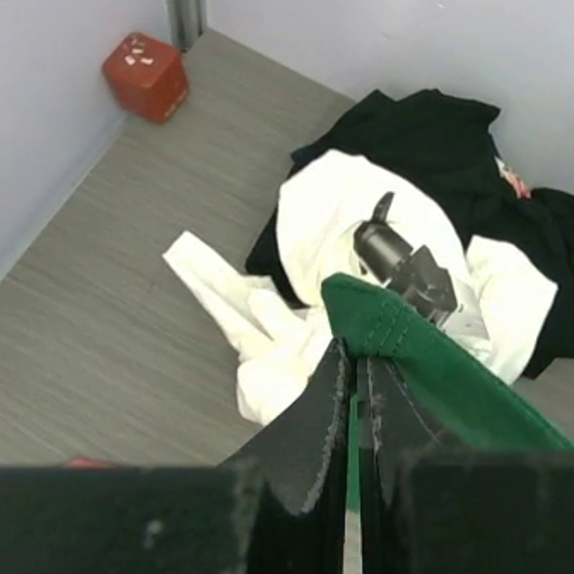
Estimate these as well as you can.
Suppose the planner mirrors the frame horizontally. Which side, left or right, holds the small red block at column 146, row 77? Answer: right
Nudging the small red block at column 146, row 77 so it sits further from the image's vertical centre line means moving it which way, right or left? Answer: left
